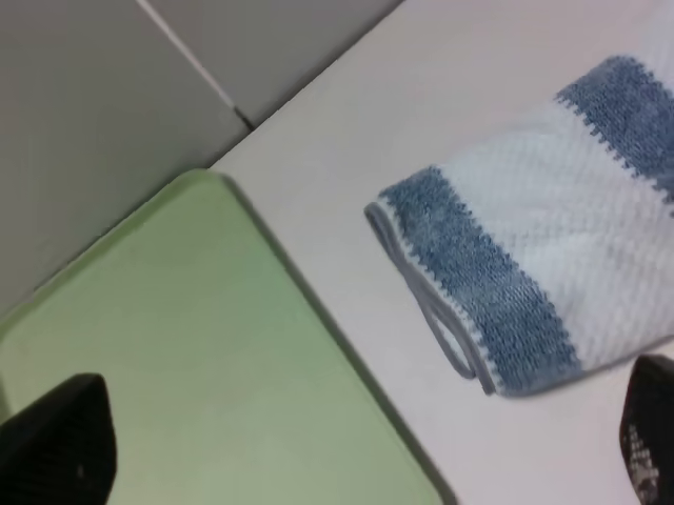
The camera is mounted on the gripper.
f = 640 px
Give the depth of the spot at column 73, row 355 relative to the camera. 0.535m.
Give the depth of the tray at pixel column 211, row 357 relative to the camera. 0.478m.
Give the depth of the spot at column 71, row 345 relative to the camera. 0.540m.
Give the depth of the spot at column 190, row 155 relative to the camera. 0.556m.
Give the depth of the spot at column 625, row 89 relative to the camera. 0.380m.
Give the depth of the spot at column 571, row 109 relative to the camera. 0.396m.
